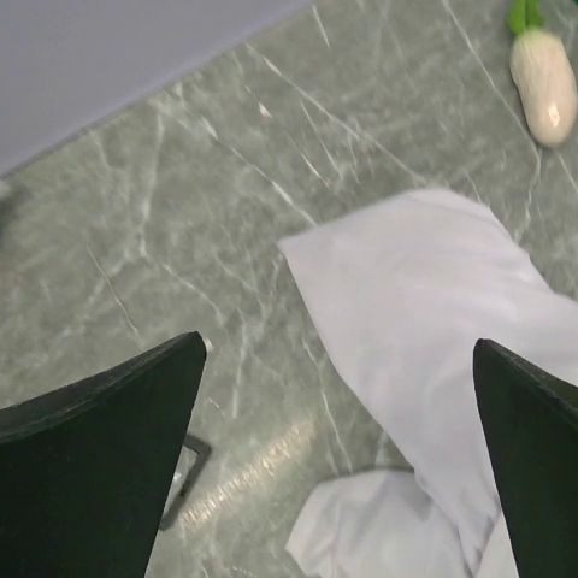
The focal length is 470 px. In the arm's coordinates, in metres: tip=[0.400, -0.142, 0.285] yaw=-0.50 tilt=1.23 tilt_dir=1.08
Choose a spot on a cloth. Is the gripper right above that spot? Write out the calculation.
Cloth: pixel (419, 273)
Where the gripper would land: (352, 421)
Error right in the picture ≈ 0.059 m
Error up in the picture ≈ 0.129 m
Picture right, in the arm's axes = (cos(yaw), sin(yaw)) = (cos(-0.50), sin(-0.50)) = (0.878, -0.479)
Picture up, in the arm's axes = (-sin(yaw), cos(yaw)) = (0.479, 0.878)
Move = error right × picture right + error up × picture up = 0.059 × (0.878, -0.479) + 0.129 × (0.479, 0.878) = (0.114, 0.085) m
Target = tip + move = (0.400, -0.142) + (0.114, 0.085) = (0.514, -0.057) m
Distance to move = √(0.114² + 0.085²) = 0.142 m
Lined up (within 0.02 m)? 0.142 ≥ 0.02, so no
